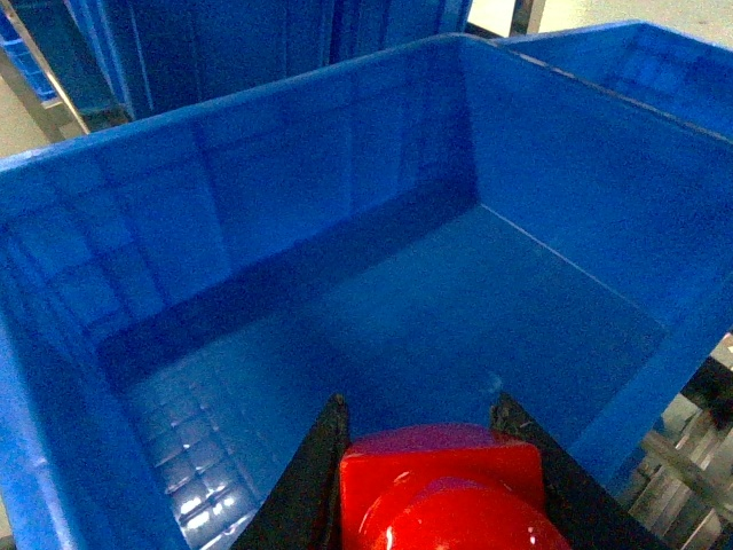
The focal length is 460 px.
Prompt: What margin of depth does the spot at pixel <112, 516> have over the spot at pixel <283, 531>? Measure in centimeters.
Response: 12.0 cm.

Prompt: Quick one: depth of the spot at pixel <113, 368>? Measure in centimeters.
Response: 35.6 cm.

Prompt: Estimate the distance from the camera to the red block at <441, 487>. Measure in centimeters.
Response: 6.7 cm.

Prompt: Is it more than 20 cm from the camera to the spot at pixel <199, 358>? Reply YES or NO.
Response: YES.

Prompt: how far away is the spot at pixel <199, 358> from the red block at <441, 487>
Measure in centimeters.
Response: 33.5 cm.

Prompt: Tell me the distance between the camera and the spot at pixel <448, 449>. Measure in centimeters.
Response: 7.4 cm.

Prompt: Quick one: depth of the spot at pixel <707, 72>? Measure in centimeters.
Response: 63.0 cm.

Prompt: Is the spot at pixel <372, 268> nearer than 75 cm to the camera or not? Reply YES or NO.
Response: YES.

